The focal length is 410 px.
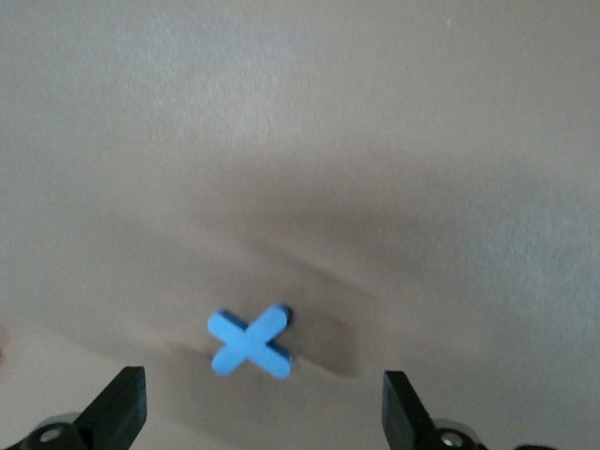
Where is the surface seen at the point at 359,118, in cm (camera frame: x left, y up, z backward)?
(-2.2, 3.9, -14.9)

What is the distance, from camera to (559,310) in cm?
15.9

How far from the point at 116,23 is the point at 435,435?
0.17 metres

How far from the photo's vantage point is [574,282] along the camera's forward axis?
0.16m

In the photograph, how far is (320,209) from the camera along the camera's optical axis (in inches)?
6.13

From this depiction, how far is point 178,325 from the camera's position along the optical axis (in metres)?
0.17

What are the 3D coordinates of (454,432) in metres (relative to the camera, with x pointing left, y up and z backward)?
(-0.040, -0.054, -0.105)

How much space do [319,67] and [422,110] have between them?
4.0 cm

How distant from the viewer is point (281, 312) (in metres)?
0.16

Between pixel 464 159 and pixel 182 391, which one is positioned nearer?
pixel 464 159

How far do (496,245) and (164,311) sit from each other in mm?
134

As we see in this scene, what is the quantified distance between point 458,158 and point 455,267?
42mm

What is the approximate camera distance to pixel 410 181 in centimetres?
15.3

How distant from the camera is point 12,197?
0.16 m

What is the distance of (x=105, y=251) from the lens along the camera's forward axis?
16.2 centimetres

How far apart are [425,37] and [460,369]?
0.13 m

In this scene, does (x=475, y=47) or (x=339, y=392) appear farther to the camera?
(x=339, y=392)

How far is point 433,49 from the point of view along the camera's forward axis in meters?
0.14

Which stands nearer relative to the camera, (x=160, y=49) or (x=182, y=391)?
(x=160, y=49)

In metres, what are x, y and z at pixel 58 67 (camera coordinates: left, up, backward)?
(0.090, 0.059, -0.150)

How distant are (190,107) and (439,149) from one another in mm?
94
